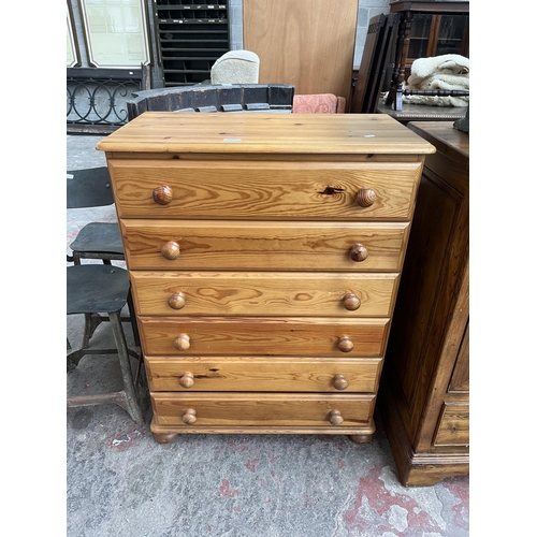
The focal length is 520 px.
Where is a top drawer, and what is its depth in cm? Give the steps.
Pixel: (263, 189)
Edges: (113, 187), (414, 191)
Apparent size = √((414 - 113)² + (191 - 187)²) = 301 px
True size ≈ 82.8 cm
Distance from the camera = focal length · true size / apparent size = 520 · 82.8 / 301 = 143.0 cm
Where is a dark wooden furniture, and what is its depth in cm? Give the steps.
Pixel: (431, 321)
Edges: (421, 482), (444, 121)
Apparent size = √((444 - 421)² + (482 - 121)²) = 362 px
True size ≈ 115.2 cm
Distance from the camera = focal length · true size / apparent size = 520 · 115.2 / 362 = 165.5 cm
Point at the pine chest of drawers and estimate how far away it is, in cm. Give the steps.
Pixel: (265, 263)
Edges: (262, 431), (265, 115)
Apparent size = √((265 - 262)² + (431 - 115)²) = 316 px
True size ≈ 94.2 cm
Distance from the camera = focal length · true size / apparent size = 520 · 94.2 / 316 = 155.0 cm
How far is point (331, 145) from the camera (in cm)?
139.8
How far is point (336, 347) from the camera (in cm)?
170.1
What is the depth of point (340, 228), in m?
1.500
